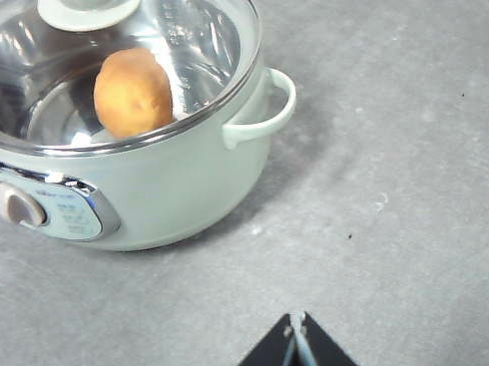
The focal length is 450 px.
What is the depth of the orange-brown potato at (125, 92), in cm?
35.6
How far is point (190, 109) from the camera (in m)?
0.42
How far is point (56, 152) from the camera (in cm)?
27.4
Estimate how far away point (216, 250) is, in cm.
40.2
